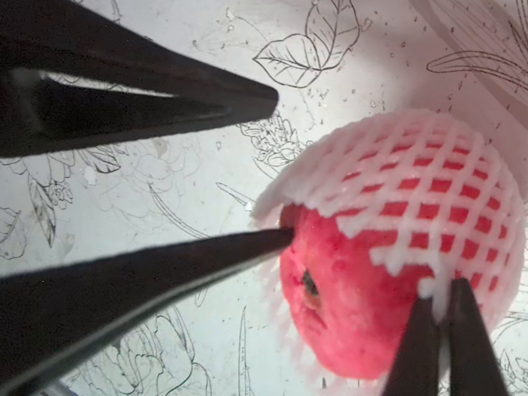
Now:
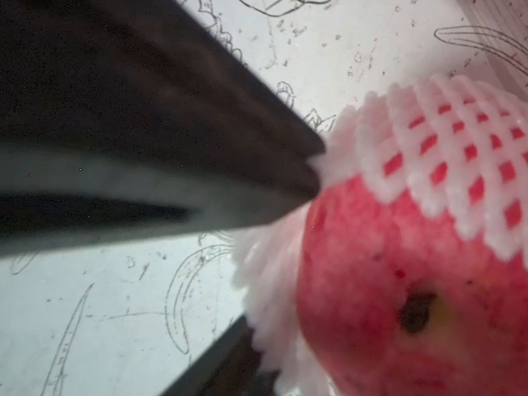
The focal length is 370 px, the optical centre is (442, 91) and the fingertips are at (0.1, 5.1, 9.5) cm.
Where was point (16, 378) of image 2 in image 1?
[221, 372]
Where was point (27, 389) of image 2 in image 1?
[229, 378]
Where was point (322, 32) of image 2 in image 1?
[341, 90]
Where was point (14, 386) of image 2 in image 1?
[221, 377]
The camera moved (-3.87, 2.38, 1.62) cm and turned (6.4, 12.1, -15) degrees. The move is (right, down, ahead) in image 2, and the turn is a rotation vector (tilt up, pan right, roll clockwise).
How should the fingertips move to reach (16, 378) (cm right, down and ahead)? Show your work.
Match in image 1: (221, 372)
Lens distortion: small, but non-square pixels can throw off triangulation
Estimated depth ≈ 16.4 cm
Right of the camera ≈ -18.9 cm
Down from the camera ≈ 11.9 cm
Offset = (right, down, depth) − fingertips = (-18.9, 11.9, 16.4) − (0.1, 5.1, 9.5) = (-19.0, 6.8, 6.9) cm
If I closed now, would that point be between the fingertips? no
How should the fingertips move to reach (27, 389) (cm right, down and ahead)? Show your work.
Match in image 1: (229, 378)
Lens distortion: small, but non-square pixels can throw off triangulation
Estimated depth ≈ 16.3 cm
Right of the camera ≈ -18.3 cm
Down from the camera ≈ 12.3 cm
Offset = (right, down, depth) − fingertips = (-18.3, 12.3, 16.3) − (0.1, 5.1, 9.5) = (-18.4, 7.2, 6.8) cm
If I closed now, would that point be between the fingertips? no
